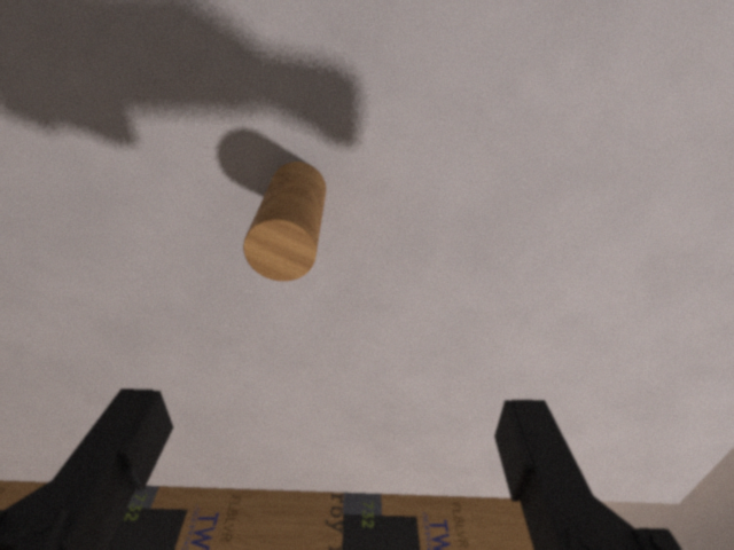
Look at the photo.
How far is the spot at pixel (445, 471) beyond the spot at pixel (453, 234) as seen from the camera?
Estimated 15.2 centimetres.
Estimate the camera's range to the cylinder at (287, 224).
I'd say 18.3 centimetres.
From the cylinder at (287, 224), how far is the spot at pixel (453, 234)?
12.9 centimetres or so.
